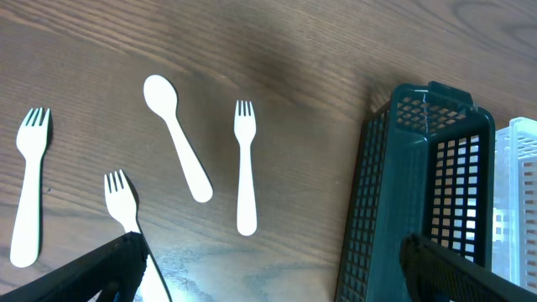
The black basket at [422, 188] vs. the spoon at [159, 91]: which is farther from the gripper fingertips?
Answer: black basket
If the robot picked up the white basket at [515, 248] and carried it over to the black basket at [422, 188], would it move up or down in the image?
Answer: up
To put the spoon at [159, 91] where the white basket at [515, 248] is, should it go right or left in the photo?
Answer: right
